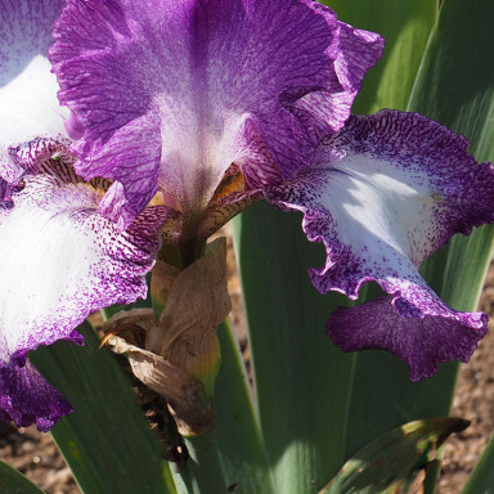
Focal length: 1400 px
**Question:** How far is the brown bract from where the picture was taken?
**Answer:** approx. 328 mm

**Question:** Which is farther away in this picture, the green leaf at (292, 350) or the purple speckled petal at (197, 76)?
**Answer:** the green leaf

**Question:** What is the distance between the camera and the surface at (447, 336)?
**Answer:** approx. 325 mm

